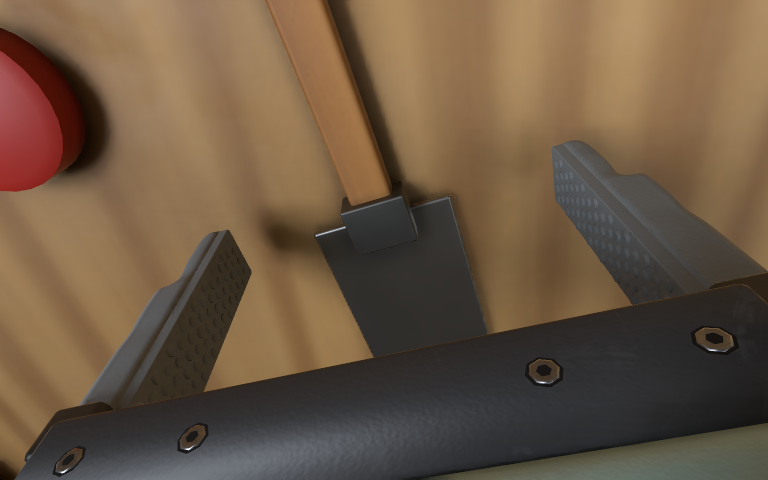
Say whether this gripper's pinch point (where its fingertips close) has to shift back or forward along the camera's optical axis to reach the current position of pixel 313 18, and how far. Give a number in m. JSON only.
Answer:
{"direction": "back", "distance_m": 0.026}

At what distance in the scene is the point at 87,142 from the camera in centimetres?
15.6

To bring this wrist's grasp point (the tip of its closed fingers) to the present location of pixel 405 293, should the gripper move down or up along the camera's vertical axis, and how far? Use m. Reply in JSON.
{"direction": "down", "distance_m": 0.032}

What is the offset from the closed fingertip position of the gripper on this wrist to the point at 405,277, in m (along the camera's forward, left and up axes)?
(0.032, -0.007, -0.025)

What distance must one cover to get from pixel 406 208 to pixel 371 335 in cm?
7.3

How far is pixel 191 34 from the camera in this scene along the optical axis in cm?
13.8

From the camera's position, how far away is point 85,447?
0.068 meters

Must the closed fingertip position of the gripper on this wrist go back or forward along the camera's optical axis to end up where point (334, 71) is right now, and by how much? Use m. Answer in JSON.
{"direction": "back", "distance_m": 0.018}

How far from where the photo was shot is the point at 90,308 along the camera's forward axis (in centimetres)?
19.8

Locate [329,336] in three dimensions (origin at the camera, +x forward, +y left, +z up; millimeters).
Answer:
(208, 26, -46)

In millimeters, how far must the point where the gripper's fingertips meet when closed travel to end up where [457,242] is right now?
37

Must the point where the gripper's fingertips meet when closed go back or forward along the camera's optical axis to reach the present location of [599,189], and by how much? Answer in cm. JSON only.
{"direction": "back", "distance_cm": 4.0}

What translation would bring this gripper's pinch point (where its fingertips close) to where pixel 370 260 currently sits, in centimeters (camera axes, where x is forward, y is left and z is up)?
(2.7, 0.7, -1.7)

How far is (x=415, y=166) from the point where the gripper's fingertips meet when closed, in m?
0.023

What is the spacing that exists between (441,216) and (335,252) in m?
0.045

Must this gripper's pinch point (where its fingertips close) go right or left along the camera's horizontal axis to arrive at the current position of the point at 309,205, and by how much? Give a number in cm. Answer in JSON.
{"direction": "left", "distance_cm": 3.1}

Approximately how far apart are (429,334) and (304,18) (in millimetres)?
138

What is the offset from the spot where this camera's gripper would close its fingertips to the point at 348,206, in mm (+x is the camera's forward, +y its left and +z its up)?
(8, 15, 3)

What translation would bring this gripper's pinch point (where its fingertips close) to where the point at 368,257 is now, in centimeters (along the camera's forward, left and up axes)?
(2.6, 0.8, -1.6)

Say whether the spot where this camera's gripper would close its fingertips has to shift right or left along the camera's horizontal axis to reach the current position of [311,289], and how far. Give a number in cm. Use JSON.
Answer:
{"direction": "left", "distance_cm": 3.4}
